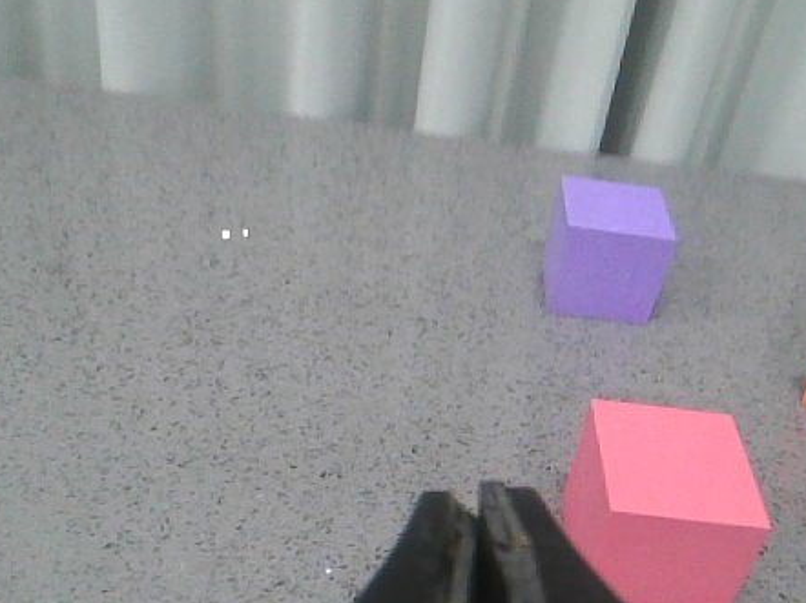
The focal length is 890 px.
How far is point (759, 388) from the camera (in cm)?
49.1
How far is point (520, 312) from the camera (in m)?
0.514
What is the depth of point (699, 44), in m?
0.664
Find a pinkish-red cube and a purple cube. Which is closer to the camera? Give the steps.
Pinkish-red cube: pixel (664, 512), depth ≈ 32.3 cm
Purple cube: pixel (611, 232), depth ≈ 48.4 cm
Compare the depths: 32.3 < 48.4
Closer: pinkish-red cube
